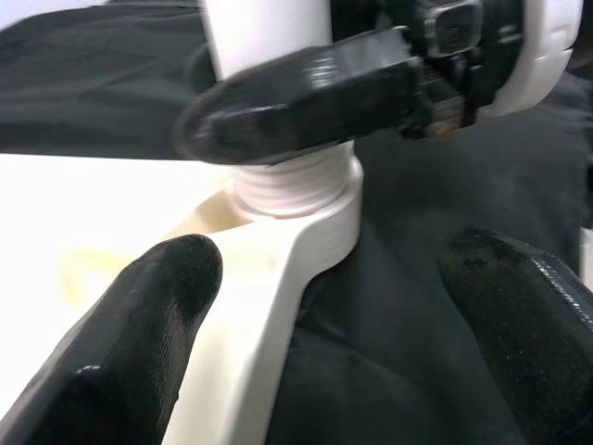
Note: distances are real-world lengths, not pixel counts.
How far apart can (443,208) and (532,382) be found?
0.157 meters

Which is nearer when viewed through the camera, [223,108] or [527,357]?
[527,357]

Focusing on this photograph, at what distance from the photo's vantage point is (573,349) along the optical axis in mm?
60

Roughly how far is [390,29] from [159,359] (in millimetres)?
96

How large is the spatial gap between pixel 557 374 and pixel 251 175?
120mm

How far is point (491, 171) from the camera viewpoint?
0.755ft

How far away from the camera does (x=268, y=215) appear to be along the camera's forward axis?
163mm

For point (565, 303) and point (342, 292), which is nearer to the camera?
point (565, 303)

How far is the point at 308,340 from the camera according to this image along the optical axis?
0.554 feet

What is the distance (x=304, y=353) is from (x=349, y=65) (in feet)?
0.386

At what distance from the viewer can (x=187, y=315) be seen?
0.079 meters

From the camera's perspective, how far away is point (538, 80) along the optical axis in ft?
0.347

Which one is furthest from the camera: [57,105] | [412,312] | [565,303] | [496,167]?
[57,105]

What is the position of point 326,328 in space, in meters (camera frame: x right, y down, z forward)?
(0.012, 0.048, 0.172)

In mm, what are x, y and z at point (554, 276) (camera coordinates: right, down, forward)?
(45, 10, 68)

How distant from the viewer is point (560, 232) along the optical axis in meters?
0.197

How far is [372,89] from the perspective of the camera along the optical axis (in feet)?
0.326

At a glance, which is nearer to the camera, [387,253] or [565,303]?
[565,303]

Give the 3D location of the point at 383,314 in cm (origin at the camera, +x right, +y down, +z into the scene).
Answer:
(3.8, 4.2, 17.3)

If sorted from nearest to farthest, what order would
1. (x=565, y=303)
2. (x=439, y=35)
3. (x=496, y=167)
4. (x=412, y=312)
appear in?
(x=565, y=303)
(x=439, y=35)
(x=412, y=312)
(x=496, y=167)

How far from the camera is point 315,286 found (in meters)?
0.187

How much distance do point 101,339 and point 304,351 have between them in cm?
11.7
